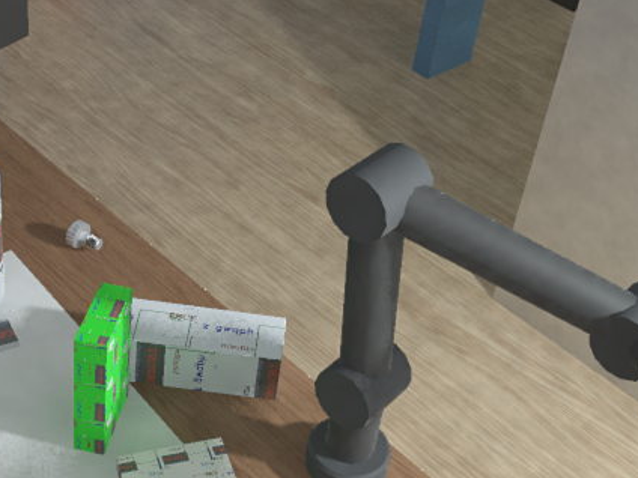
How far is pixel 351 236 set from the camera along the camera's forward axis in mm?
1134

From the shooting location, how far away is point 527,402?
8.742ft

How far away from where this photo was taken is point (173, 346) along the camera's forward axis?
54.57 inches

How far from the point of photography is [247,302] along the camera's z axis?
2.81 meters

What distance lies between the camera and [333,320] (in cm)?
279.6

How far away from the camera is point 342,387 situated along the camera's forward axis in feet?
4.08

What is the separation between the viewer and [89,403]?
1.28 meters

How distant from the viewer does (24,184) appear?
1.71 m
